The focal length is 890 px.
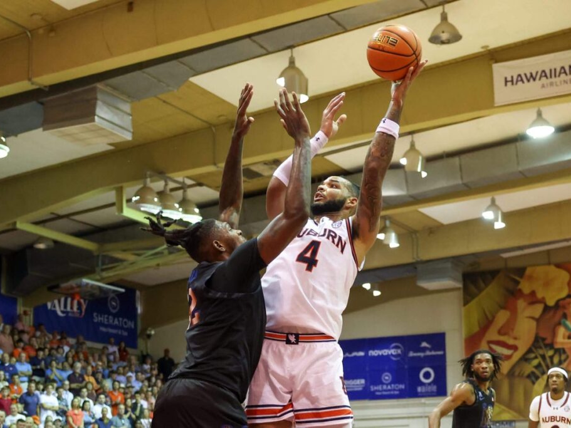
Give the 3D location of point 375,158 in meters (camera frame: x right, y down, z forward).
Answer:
(0.52, -0.32, 5.15)

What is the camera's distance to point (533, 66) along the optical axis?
42.4 ft

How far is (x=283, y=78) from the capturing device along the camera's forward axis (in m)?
11.8

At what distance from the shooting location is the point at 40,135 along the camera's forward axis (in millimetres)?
15328

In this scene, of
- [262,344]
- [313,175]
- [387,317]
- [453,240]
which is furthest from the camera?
[387,317]

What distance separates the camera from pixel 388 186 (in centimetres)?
1749

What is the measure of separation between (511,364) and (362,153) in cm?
999

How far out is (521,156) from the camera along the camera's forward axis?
643 inches

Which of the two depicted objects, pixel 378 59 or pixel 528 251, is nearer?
pixel 378 59

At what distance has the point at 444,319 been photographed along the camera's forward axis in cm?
2609

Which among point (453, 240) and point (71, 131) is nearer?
point (71, 131)

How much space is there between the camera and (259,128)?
1493 centimetres

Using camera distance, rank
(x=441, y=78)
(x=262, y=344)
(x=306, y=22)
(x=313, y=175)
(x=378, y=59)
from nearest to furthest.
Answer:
(x=262, y=344)
(x=378, y=59)
(x=306, y=22)
(x=441, y=78)
(x=313, y=175)

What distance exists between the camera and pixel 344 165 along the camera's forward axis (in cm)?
1771

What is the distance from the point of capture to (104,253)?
2137 centimetres

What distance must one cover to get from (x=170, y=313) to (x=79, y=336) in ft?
13.1

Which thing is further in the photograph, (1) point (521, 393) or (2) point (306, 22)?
(1) point (521, 393)

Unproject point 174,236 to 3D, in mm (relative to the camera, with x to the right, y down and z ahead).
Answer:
(-596, 121, 4791)

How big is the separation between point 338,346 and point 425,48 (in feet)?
28.5

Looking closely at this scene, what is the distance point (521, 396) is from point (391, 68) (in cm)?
1988

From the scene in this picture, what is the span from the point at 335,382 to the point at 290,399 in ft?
0.87

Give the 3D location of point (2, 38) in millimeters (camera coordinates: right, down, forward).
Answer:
(-3865, -2400, 12175)

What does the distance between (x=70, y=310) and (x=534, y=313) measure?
12932 millimetres
